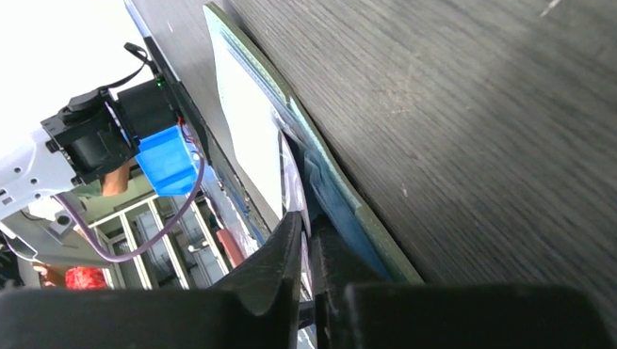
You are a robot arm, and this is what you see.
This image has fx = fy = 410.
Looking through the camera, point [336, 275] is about 3.4 inches away.
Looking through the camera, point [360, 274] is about 3.5 inches away.
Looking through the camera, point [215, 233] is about 175.6 inches away.
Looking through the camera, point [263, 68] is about 5.4 inches away.
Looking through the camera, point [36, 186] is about 16.9 inches away.
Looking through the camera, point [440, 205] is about 3.3 inches away.
